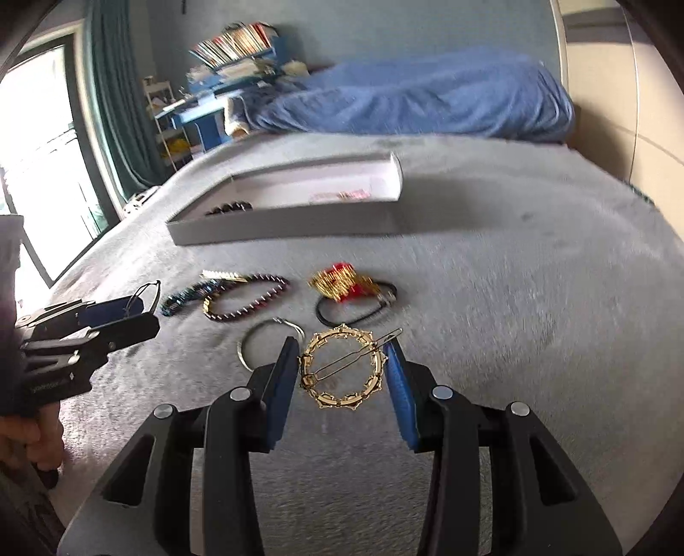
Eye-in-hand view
Q1. I'd like the distance from the camera to the spot at (440, 233).
1. 24.3 centimetres 2. 51.0 centimetres 3. 225.1 centimetres 4. 107.1 centimetres
A1. 1.

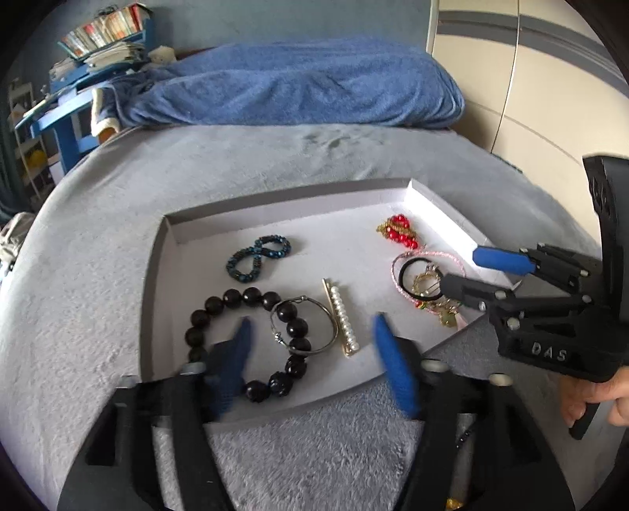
Q2. I'd like the distance from the camera to the spot at (444, 83).
1. 30.7 centimetres 2. 14.6 centimetres 3. 64.7 centimetres 4. 6.9 centimetres
A2. 3.

